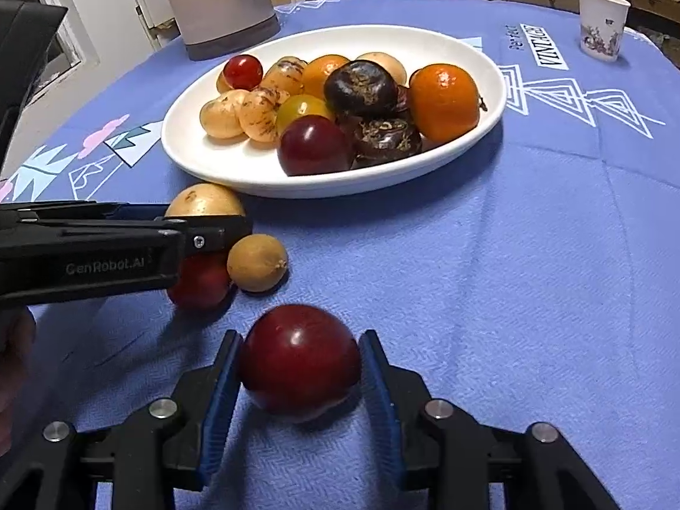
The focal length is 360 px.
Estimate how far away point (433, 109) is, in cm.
16.9
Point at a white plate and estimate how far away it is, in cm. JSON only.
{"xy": [407, 42], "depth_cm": 28.9}
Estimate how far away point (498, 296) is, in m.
0.14
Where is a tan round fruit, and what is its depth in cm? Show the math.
Location: (256, 263)
Opposite edges: (227, 263), (287, 263)
Size in the image = 287 - 227 = 60 px
True size ≈ 2.8 cm
Distance = focal length · true size / size in the image = 360 · 2.8 / 60 = 16.8 cm
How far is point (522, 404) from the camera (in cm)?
11.0
